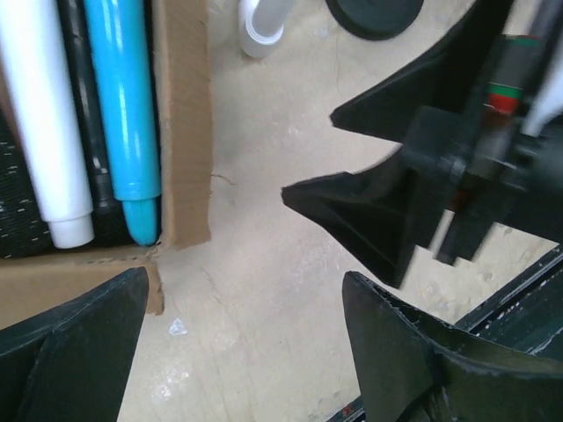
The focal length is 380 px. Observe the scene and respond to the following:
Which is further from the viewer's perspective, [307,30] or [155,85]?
[307,30]

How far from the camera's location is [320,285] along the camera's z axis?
40.1 cm

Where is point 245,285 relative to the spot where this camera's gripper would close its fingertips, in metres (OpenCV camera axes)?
(-0.022, 0.050, 0.233)

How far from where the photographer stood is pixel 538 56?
11.3cm

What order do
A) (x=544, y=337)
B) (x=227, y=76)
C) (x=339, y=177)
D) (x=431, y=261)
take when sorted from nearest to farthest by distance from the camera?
(x=339, y=177) < (x=227, y=76) < (x=431, y=261) < (x=544, y=337)

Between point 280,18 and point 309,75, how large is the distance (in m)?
0.099

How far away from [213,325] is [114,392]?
0.272 meters

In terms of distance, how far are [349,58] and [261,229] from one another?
0.652ft

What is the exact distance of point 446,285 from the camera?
44.1 cm

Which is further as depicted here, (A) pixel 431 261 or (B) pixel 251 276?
(A) pixel 431 261

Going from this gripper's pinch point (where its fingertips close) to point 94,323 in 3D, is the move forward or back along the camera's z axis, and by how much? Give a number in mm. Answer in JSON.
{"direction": "back", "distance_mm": 51}

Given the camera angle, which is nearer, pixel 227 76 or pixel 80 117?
pixel 80 117

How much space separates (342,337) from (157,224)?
0.244 m

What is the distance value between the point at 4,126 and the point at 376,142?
32.8 cm

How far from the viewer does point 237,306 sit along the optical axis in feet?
1.246

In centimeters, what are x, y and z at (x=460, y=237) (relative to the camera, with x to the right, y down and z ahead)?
(7.4, 1.1, 16.0)

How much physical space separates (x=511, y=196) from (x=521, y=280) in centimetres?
41.4

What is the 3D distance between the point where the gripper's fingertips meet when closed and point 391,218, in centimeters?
7.0

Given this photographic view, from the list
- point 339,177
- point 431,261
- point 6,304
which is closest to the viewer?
point 339,177

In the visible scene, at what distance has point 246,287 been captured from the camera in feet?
1.251

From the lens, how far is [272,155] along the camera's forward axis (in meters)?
0.381

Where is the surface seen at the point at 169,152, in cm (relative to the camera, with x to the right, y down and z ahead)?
(-6.8, -3.5, 22.8)

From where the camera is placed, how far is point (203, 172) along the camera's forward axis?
0.906 ft

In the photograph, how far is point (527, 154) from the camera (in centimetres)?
11.0

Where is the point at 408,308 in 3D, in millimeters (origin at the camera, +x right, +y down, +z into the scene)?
(33, 26, 102)

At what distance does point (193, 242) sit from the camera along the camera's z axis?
0.264 meters

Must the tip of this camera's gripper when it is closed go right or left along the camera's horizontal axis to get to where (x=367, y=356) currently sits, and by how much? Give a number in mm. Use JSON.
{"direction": "right", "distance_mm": 40}
